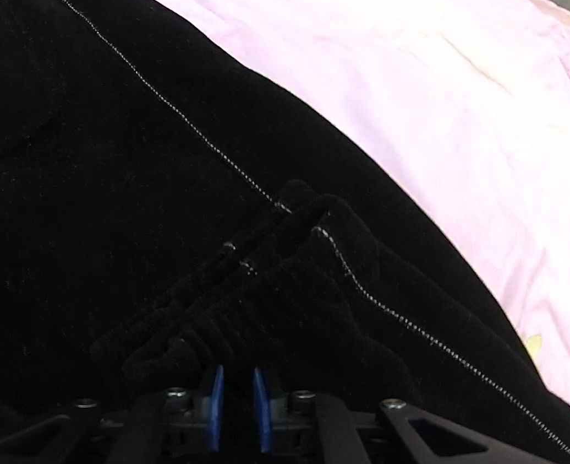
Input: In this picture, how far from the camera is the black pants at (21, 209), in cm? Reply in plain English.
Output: 15.1 centimetres.
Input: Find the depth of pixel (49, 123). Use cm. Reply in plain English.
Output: That's 17.2 centimetres.
